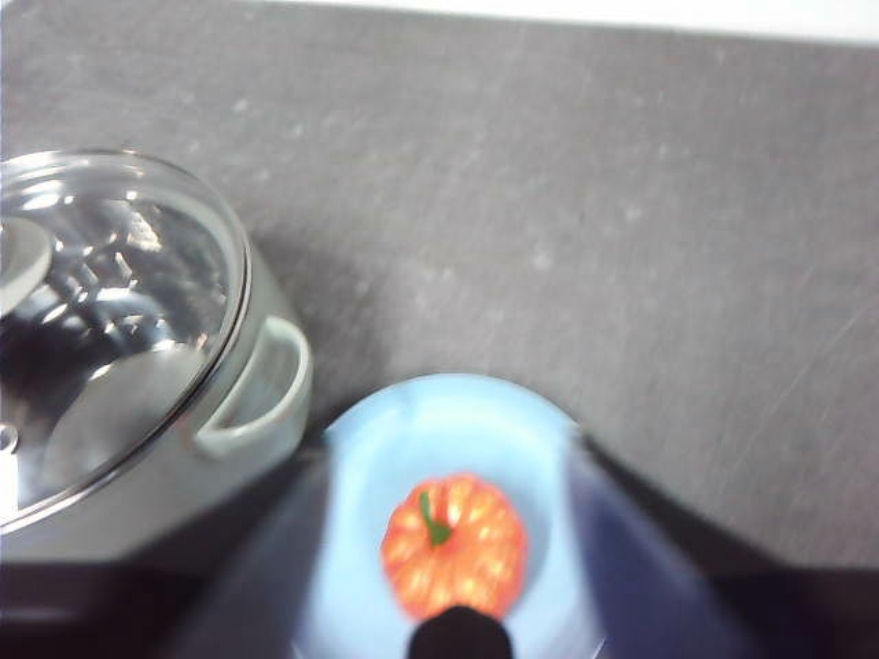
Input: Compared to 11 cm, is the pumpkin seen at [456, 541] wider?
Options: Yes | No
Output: No
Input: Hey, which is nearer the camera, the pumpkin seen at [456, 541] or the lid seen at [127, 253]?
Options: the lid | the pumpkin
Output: the pumpkin
